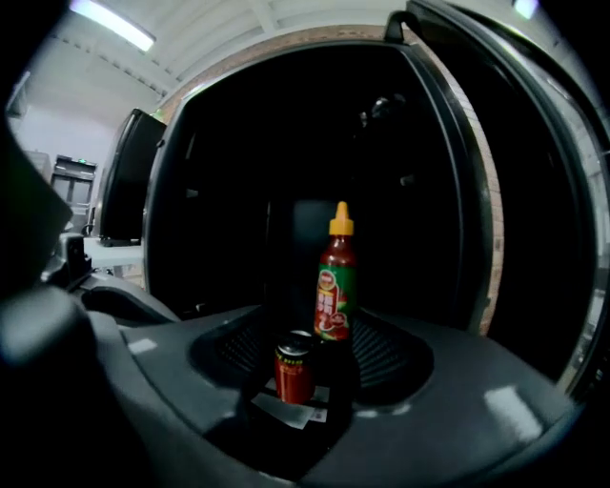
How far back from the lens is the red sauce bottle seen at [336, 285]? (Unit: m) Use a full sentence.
The camera is separated from the red sauce bottle seen at [336, 285] by 0.156 metres.
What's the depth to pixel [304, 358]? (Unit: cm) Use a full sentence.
Pixel [304, 358] sits 15.9 centimetres from the camera.
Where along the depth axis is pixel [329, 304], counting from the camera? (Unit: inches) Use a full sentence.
The distance between the lens and pixel [329, 304] is 6.2 inches.
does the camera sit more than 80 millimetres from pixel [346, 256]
yes
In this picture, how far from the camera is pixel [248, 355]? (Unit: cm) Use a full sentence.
In camera coordinates, pixel [248, 355] has a depth of 6.6 centimetres.
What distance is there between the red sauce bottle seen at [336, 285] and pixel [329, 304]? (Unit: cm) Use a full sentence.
The distance of the red sauce bottle seen at [336, 285] from pixel [329, 304] is about 2.5 centimetres.
